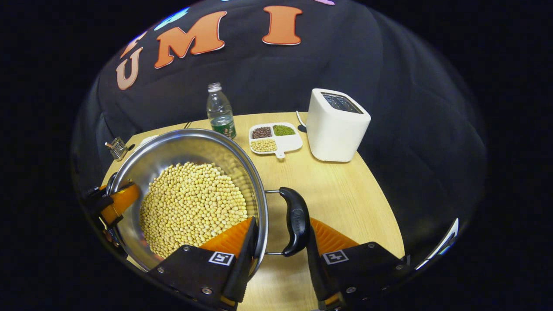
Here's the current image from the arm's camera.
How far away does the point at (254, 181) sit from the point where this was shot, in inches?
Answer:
~5.3 in.
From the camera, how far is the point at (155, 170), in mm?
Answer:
~178 mm.
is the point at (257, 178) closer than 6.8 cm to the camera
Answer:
Nope.
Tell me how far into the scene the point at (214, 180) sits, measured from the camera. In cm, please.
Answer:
~19.0 cm.
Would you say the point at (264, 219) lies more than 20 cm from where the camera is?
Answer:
Nope.
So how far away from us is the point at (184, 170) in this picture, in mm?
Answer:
~192 mm.
